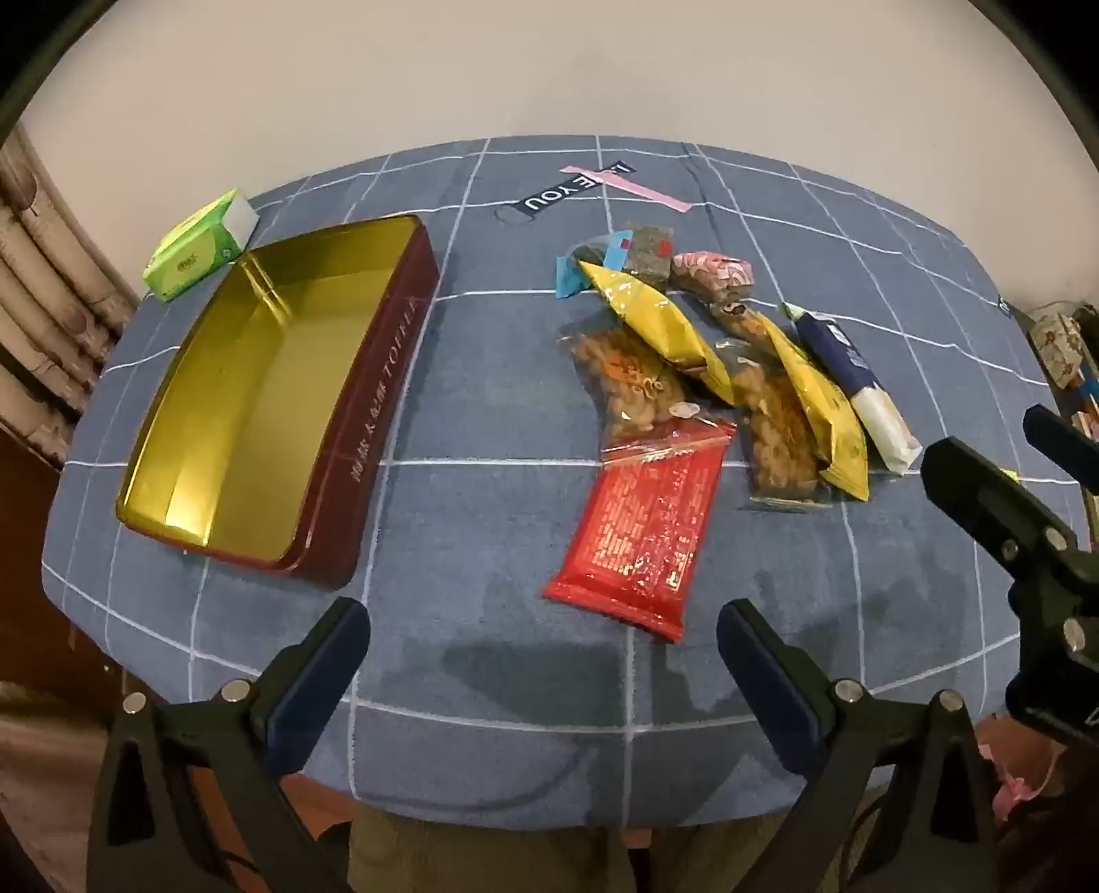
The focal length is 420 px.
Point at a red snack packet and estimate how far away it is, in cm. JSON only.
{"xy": [627, 569], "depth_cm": 17.4}
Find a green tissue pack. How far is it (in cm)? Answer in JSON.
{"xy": [219, 243], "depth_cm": 30.8}
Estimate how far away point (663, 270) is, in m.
0.230
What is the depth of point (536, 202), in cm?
30.9
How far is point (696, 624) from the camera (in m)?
0.171
